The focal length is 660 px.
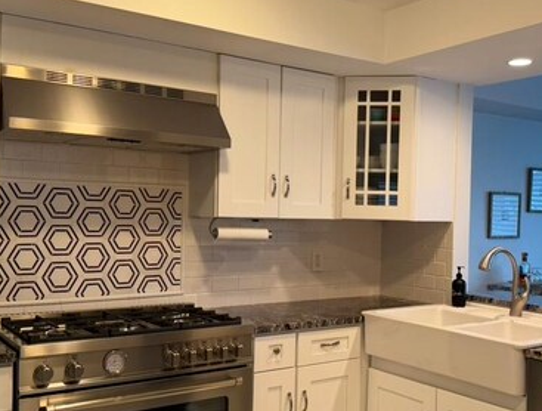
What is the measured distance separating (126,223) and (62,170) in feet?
1.26

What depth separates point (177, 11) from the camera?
2745mm

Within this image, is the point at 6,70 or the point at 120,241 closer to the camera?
the point at 6,70

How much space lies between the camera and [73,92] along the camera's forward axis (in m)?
2.79

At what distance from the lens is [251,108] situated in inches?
130

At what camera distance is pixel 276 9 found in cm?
300

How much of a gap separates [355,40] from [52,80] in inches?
55.7

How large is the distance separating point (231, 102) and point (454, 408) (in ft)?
5.80

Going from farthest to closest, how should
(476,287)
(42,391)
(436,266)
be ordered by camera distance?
(476,287) → (436,266) → (42,391)

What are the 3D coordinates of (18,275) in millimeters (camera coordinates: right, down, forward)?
(-1110, 312, 3000)

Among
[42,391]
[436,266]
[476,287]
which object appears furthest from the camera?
[476,287]

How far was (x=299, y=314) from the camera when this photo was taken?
3.34m

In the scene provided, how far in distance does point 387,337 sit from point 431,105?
4.29 feet

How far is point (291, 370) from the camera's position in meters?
3.10

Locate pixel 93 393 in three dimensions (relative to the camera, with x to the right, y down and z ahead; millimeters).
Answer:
(-675, 723, 2563)

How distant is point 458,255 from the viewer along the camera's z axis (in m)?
3.71

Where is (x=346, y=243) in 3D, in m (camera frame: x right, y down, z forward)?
(0.47, 0.23, 4.03)

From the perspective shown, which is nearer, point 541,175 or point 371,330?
point 371,330

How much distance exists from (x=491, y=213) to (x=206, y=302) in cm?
265

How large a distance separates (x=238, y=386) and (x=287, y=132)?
1311 mm

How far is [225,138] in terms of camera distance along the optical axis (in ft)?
9.97

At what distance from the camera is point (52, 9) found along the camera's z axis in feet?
8.76

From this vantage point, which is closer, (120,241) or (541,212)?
(120,241)
